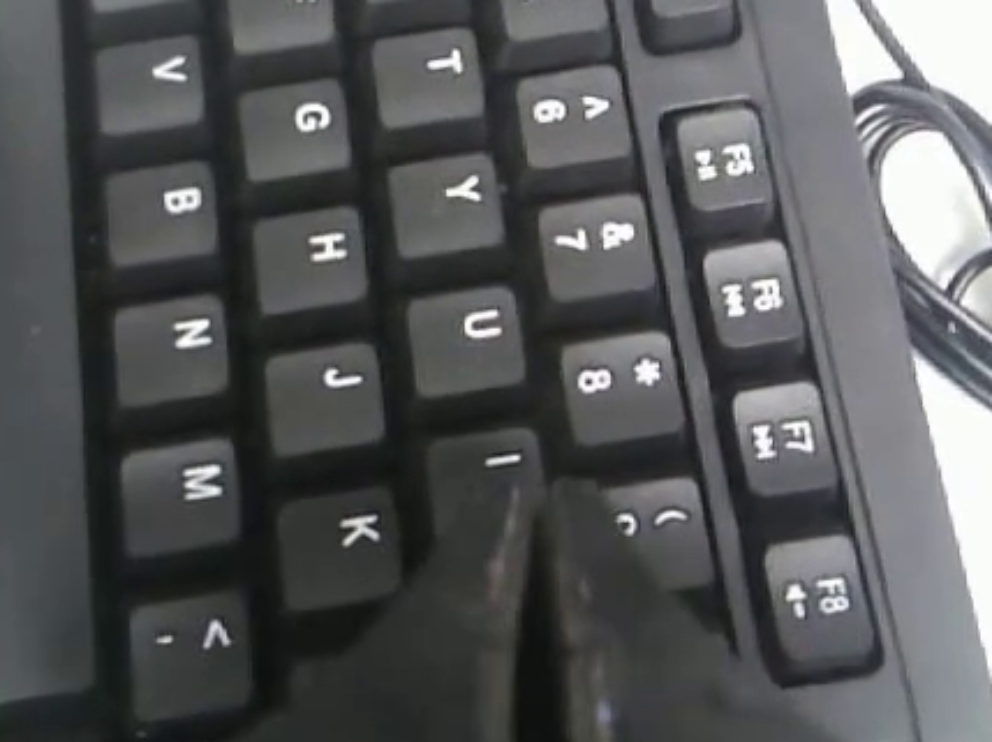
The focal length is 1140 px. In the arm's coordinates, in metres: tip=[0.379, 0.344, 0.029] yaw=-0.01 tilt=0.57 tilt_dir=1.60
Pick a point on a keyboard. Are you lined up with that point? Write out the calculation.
Keyboard: pixel (324, 165)
Where the gripper would land: (534, 616)
Offset right in the picture ≈ -0.029 m
Offset up in the picture ≈ 0.058 m
Picture right, in the arm's axes = (cos(yaw), sin(yaw)) = (cos(-0.01), sin(-0.01)) = (1.000, -0.010)
Picture up, in the arm's axes = (-sin(yaw), cos(yaw)) = (0.010, 1.000)
Move = offset right · picture right + offset up · picture up = -0.029 · (1.000, -0.010) + 0.058 · (0.010, 1.000) = (-0.028, 0.058) m
Target = tip + move = (0.379, 0.344) + (-0.028, 0.058) = (0.351, 0.402) m
Distance to move = √((-0.028)² + 0.058²) = 0.064 m
Lined up (within 0.02 m)? 0.064 ≥ 0.02, so no
